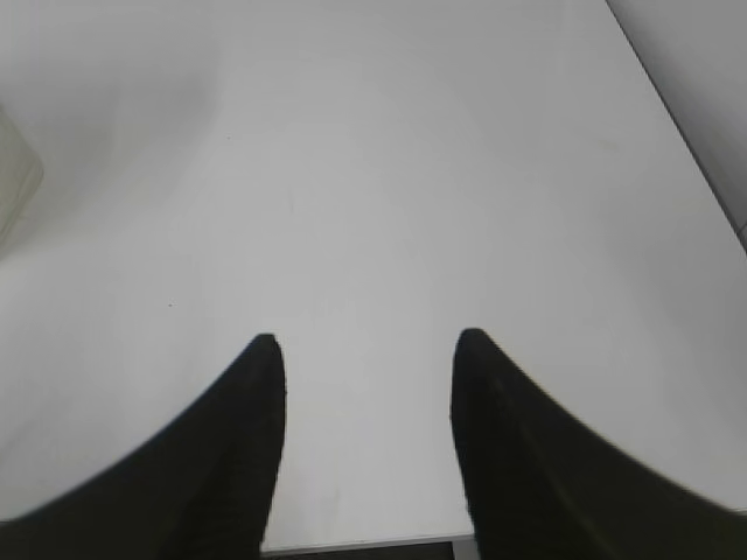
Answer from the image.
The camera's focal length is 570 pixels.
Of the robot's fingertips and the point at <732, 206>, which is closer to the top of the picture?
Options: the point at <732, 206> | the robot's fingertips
the point at <732, 206>
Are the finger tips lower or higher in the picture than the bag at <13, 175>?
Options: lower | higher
lower
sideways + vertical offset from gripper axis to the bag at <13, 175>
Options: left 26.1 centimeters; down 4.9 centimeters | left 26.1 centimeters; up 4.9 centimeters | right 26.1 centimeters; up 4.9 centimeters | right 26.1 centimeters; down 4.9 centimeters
left 26.1 centimeters; down 4.9 centimeters
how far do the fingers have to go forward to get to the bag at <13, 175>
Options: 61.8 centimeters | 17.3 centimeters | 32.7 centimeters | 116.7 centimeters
32.7 centimeters
